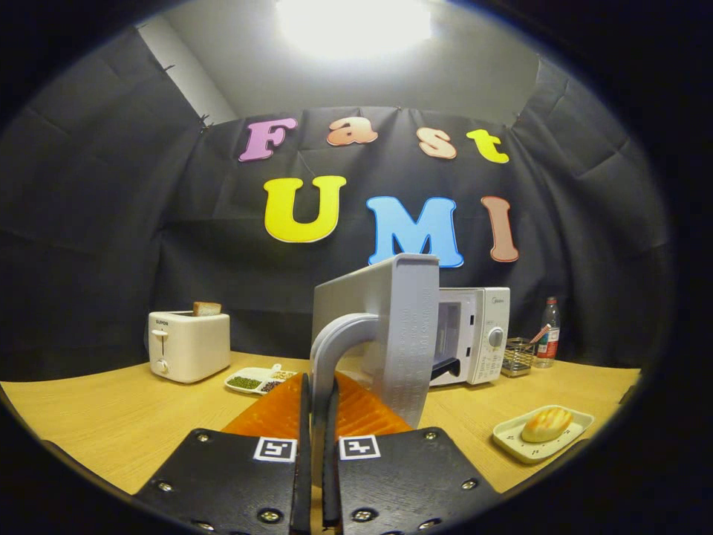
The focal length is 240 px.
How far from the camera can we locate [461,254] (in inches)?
31.93

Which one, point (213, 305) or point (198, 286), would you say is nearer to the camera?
point (213, 305)

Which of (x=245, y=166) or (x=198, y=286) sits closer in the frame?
(x=198, y=286)

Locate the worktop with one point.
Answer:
[131, 415]

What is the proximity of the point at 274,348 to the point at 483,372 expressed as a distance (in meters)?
0.641

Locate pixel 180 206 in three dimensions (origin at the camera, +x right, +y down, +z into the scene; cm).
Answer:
(-71.8, -31.0, 79.3)

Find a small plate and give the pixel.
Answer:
[513,439]

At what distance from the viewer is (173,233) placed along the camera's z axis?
76.3 cm

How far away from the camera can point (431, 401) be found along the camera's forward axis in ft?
1.243

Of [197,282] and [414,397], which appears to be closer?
[414,397]

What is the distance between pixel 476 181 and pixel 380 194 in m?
0.445

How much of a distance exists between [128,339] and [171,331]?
1.595ft

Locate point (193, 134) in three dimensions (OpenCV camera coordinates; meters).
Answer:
(-0.796, -0.823, 0.861)

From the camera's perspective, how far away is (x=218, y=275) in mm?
775

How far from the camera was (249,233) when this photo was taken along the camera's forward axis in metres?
0.809

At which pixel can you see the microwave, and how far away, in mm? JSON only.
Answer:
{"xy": [472, 331], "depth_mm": 456}

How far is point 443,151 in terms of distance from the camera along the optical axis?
0.937 m

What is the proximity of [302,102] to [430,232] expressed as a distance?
2174mm

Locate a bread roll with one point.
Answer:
[545,424]

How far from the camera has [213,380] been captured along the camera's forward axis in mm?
381

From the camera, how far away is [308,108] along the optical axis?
3.349 feet
